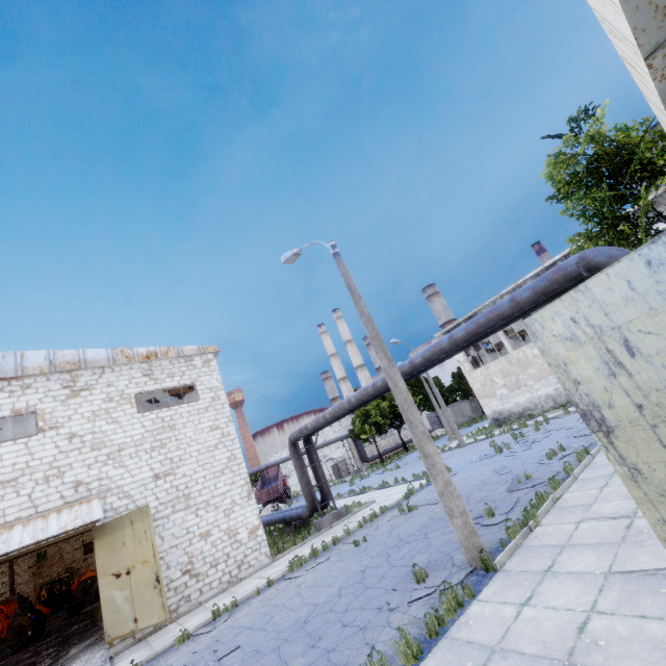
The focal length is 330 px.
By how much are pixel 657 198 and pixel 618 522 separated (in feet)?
76.6

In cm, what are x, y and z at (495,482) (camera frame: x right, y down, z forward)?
(644, 591, 1317)

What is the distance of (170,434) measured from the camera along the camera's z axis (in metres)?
16.1

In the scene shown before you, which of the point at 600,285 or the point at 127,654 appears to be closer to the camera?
the point at 600,285

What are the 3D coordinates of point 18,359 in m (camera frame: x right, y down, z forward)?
(-13.40, 1.13, 14.17)

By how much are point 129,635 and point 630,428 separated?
16153 mm

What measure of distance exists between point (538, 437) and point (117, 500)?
20.7 meters

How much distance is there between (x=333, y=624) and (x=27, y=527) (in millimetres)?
11645

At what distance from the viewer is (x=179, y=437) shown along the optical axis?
1625 centimetres

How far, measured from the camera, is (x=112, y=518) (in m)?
13.5

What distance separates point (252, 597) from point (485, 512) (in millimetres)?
8473

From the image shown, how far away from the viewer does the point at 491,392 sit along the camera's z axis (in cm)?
2962

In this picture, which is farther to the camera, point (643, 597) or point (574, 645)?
point (643, 597)

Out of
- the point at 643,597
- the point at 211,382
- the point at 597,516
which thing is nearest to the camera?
the point at 643,597

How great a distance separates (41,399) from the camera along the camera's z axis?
46.5 feet

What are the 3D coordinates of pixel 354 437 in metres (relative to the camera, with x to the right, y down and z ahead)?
(2.80, 13.75, 43.78)

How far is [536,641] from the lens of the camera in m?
4.57

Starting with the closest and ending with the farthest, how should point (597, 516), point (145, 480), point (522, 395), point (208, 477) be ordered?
point (597, 516), point (145, 480), point (208, 477), point (522, 395)

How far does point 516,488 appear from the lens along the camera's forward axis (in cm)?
1133

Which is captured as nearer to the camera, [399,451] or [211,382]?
[211,382]

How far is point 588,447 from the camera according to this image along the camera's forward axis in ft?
38.9

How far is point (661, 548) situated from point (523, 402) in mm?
24868

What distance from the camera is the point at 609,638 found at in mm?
4152
